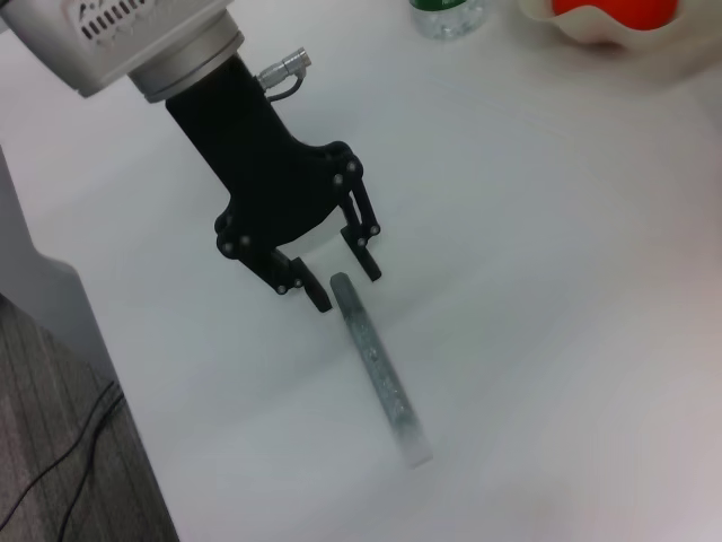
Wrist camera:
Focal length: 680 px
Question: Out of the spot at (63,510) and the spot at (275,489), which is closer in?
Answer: the spot at (275,489)

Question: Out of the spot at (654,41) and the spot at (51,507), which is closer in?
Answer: the spot at (654,41)

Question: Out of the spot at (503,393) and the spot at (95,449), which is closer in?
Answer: the spot at (503,393)

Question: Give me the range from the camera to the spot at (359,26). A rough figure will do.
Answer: approx. 60 cm

